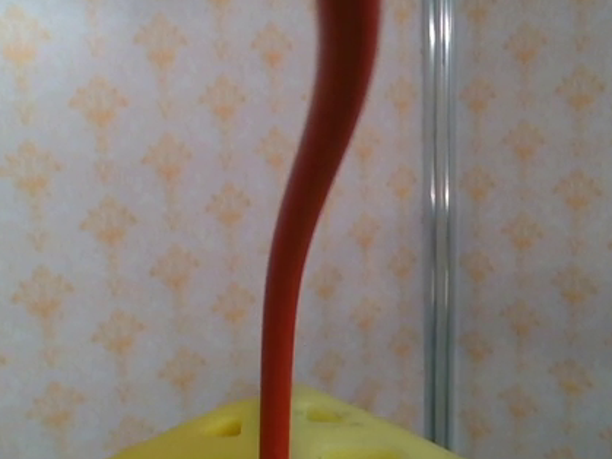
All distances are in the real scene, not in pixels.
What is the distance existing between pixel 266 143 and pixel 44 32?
0.274 m

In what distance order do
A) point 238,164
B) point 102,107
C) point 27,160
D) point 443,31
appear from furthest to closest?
point 443,31 > point 238,164 > point 102,107 > point 27,160

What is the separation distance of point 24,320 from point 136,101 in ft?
0.813

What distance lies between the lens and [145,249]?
0.619m

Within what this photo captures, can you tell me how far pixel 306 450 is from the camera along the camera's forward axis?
7.2cm

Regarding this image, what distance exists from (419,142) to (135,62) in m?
0.439

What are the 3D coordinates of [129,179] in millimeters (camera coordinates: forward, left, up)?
(597, 187, 53)

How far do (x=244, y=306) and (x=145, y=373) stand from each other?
141mm

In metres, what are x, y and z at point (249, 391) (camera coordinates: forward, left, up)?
(0.730, 0.073, -0.203)

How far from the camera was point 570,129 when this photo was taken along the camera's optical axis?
2.332 ft

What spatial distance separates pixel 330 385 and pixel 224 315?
0.212 meters

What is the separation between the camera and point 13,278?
21.31 inches

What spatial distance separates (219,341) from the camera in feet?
2.271

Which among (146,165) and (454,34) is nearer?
(146,165)

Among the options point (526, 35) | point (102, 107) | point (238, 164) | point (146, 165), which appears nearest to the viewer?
point (102, 107)

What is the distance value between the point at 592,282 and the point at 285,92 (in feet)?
1.452

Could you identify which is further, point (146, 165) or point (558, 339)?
point (558, 339)

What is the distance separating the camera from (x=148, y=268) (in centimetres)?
62.4

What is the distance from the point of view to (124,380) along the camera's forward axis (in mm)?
627

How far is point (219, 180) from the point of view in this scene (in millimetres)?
662

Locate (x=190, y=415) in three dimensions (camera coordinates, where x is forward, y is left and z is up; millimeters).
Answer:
(683, 138, -221)

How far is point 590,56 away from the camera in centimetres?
67.7

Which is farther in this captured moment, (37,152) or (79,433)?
(79,433)
